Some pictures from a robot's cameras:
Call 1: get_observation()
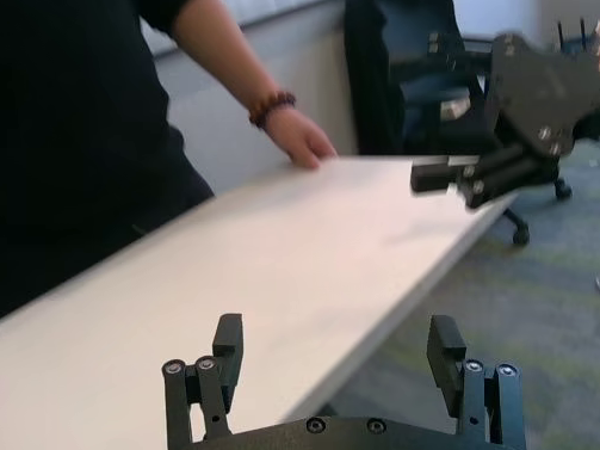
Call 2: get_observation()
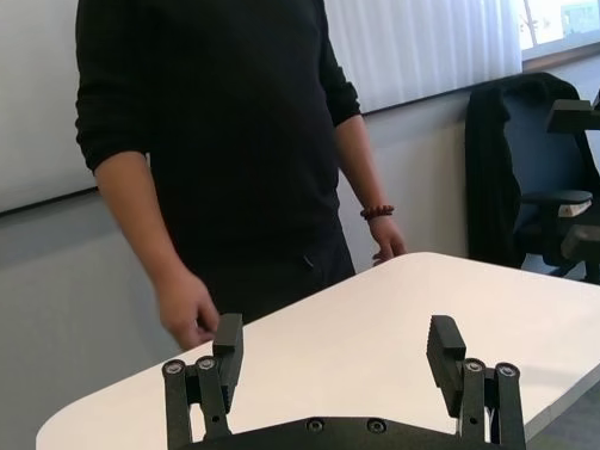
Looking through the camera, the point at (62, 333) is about 3.8 feet away.
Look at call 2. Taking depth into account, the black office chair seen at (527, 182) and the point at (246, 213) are 4.4 feet apart.
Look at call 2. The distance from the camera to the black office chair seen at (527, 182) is 5.8 feet.
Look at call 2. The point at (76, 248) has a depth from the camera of 3.8 feet.
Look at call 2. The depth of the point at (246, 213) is 2.8 feet.
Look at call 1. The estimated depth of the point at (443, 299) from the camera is 5.2 feet.
